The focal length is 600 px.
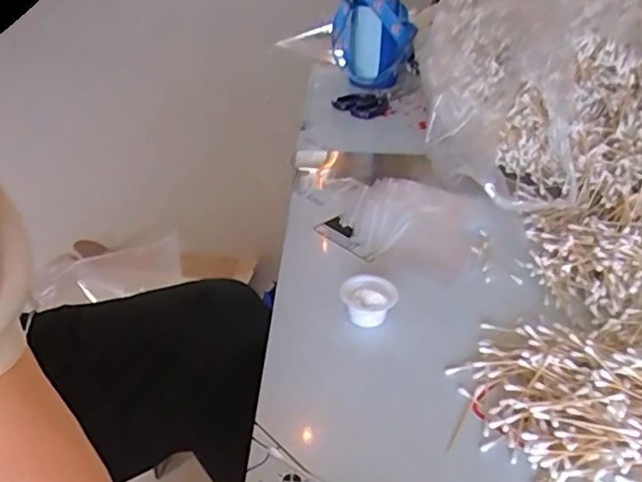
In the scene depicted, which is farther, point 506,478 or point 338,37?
point 338,37

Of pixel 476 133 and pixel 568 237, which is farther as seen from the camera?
pixel 476 133

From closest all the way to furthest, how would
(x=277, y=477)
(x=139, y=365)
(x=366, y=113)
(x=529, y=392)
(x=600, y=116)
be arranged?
(x=277, y=477), (x=529, y=392), (x=139, y=365), (x=600, y=116), (x=366, y=113)

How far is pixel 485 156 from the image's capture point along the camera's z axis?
2.381ft

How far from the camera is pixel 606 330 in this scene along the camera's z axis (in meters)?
0.555

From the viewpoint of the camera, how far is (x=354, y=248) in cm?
67.7

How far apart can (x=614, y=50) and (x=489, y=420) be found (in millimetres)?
491

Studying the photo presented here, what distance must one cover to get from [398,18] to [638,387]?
783mm

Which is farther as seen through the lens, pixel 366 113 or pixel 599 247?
pixel 366 113

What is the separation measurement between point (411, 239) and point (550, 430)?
27.1 cm

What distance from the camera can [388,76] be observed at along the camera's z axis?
1108 mm

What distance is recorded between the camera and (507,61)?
75.8cm

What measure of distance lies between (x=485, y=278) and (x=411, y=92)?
0.575 m

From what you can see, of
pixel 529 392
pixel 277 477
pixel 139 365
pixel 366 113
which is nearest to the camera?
pixel 277 477

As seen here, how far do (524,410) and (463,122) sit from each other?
0.450 m

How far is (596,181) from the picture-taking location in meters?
0.712

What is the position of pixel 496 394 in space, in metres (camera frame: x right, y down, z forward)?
(0.145, 0.127, 0.493)

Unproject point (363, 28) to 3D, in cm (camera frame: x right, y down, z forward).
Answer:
(7.6, -37.8, 106.3)

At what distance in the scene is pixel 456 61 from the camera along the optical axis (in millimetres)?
834

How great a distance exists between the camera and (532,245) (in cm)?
65.7

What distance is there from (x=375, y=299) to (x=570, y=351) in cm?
17.5

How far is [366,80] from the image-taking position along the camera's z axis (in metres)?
1.099

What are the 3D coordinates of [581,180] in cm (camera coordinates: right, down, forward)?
(31.8, -7.3, 72.7)
